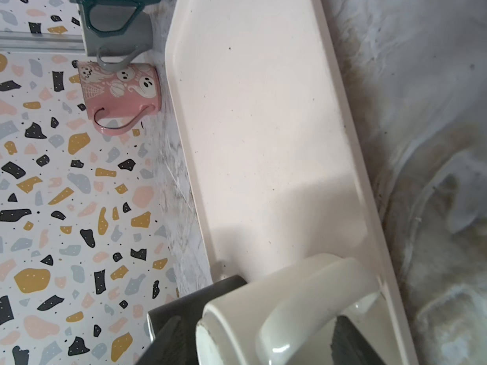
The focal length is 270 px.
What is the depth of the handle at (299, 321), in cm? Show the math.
Real size ≈ 5.7 cm
Edges: (256, 352), (369, 271)
Apparent size = √((369 - 256)² + (352 - 271)²) = 139 px
Distance = focal length × real size / apparent size = 270 × 5.7 / 139 = 11.1 cm
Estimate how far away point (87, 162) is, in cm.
70.7
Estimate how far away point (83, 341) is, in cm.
64.1
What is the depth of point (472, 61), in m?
0.09
